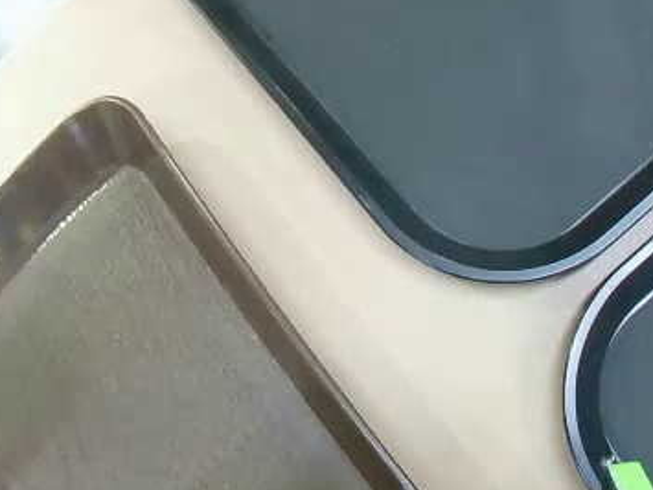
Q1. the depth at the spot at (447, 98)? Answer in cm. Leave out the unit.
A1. 25.8

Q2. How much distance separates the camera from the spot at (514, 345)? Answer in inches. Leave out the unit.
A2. 9.2

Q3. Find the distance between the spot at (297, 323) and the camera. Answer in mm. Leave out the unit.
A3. 257

